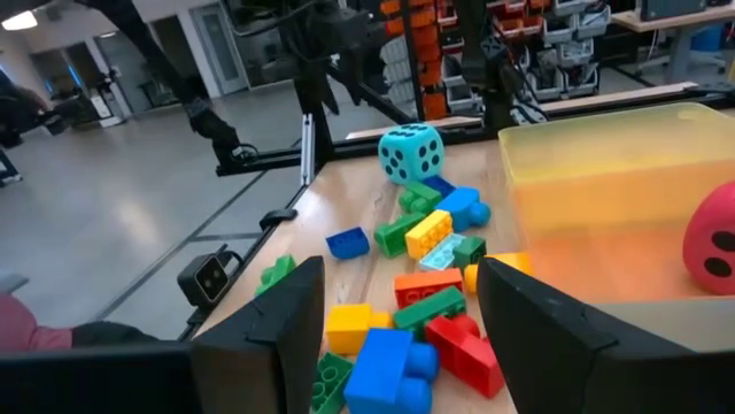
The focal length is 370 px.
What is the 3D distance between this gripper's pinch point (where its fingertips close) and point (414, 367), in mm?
194

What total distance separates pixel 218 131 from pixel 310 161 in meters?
0.236

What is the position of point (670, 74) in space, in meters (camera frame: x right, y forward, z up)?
(1.783, 2.182, 0.799)

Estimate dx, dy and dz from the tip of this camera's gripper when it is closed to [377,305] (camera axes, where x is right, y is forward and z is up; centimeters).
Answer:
(-0.2, 26.9, -7.9)

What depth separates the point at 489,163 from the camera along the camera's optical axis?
615 millimetres

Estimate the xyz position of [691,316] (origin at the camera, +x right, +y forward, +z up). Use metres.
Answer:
(0.194, 0.222, -0.065)

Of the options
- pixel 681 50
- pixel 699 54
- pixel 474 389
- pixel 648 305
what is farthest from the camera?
pixel 699 54

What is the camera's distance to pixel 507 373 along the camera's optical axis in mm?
89

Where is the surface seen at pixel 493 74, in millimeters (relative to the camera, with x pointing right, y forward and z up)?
(214, 640, 233)

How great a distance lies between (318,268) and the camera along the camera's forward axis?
96 millimetres

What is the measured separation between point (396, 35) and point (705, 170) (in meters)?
2.538

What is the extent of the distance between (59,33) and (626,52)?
20.947ft

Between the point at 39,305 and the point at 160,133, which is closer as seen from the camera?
the point at 39,305

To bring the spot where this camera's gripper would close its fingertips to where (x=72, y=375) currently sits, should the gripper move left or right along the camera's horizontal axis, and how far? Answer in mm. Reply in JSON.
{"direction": "left", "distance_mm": 39}

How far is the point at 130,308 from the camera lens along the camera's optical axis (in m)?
1.972

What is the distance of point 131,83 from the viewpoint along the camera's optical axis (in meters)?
5.027

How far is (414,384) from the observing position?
258 millimetres

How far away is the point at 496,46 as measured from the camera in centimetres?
62.4

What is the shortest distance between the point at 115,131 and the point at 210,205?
3507 mm

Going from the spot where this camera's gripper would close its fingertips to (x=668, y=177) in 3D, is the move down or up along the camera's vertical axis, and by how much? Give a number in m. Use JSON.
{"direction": "up", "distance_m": 0.050}

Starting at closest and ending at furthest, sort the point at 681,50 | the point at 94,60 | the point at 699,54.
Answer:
the point at 681,50
the point at 699,54
the point at 94,60

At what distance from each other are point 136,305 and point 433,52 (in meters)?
2.368

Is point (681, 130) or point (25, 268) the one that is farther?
point (25, 268)

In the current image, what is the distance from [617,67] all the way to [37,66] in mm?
6568

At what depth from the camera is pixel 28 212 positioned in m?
3.838

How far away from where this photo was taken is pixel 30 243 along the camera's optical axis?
10.129 feet

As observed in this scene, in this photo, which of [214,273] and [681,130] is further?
[681,130]
